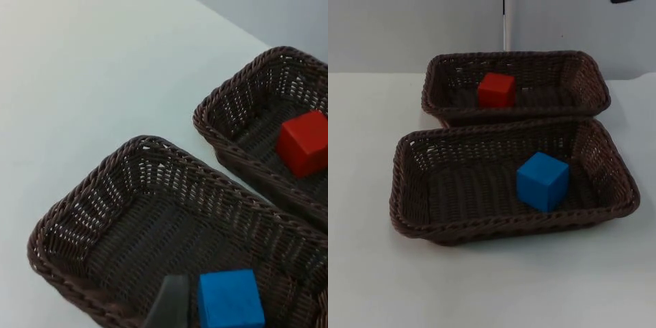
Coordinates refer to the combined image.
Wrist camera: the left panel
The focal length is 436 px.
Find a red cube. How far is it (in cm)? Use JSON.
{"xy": [308, 142], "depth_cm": 47.7}
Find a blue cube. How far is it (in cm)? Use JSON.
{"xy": [230, 307], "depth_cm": 37.7}
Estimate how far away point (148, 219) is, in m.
0.481
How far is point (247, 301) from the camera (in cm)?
38.1
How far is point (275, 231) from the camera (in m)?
0.437
